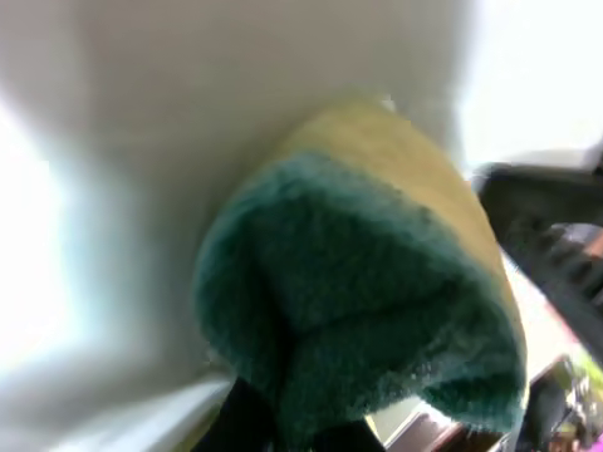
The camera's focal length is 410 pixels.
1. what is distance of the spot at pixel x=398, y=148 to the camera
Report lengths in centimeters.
7.4 cm.
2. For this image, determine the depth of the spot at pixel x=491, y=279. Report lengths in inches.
2.6 in.
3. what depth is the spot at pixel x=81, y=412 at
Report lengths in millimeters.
76 mm.
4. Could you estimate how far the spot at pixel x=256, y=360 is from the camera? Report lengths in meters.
0.068 m.
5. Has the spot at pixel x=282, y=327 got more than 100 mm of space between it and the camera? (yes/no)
No.
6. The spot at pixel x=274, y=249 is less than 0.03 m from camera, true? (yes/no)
No.
